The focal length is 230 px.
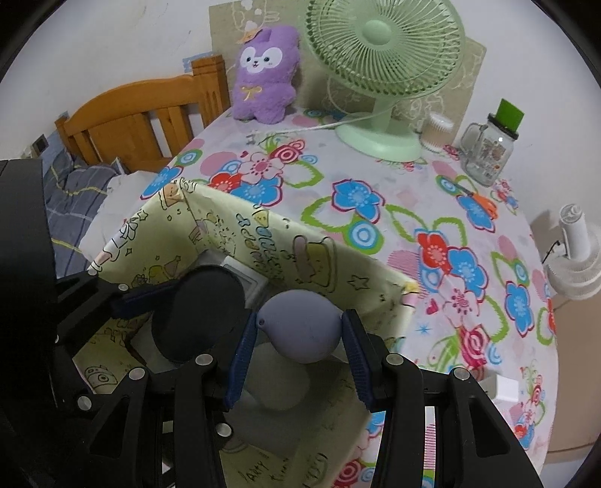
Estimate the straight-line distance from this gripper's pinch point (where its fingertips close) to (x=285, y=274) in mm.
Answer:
49

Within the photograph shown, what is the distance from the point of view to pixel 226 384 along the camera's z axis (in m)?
0.068

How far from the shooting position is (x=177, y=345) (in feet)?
0.409

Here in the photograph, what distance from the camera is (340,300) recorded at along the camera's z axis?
0.158 meters

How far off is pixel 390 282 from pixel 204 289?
0.120 metres

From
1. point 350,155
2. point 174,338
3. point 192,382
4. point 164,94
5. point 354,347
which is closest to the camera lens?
point 192,382

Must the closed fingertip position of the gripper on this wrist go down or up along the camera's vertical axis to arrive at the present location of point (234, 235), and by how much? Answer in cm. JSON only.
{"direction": "up", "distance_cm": 5.3}

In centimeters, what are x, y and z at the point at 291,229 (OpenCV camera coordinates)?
(-0.4, -1.6, 13.6)

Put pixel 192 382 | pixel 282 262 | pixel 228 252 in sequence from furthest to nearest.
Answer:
pixel 228 252, pixel 282 262, pixel 192 382

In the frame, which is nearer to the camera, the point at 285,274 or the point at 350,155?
the point at 285,274

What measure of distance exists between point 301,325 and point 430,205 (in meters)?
0.282

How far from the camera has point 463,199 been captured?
305mm

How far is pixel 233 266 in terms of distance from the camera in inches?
7.37

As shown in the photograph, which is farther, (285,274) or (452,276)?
(452,276)

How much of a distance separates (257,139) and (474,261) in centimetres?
38.9

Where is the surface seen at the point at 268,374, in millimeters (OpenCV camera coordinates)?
(-24, 92, 163)

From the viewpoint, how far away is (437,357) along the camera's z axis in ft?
0.589

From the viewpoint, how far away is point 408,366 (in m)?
0.070

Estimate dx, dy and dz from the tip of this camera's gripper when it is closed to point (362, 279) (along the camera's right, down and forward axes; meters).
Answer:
(0.037, -0.023, 0.003)

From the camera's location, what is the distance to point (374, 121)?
34.8 centimetres

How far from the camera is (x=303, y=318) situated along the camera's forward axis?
0.113 meters

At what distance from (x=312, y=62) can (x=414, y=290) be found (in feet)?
1.604

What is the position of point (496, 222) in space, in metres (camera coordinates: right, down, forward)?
(0.336, -0.060, 0.284)

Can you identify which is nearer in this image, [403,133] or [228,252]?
[228,252]

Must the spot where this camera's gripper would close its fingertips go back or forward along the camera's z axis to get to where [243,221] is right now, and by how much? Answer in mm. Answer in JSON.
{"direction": "forward", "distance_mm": 20}

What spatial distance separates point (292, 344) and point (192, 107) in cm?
64.9

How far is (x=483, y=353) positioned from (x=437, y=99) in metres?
0.486
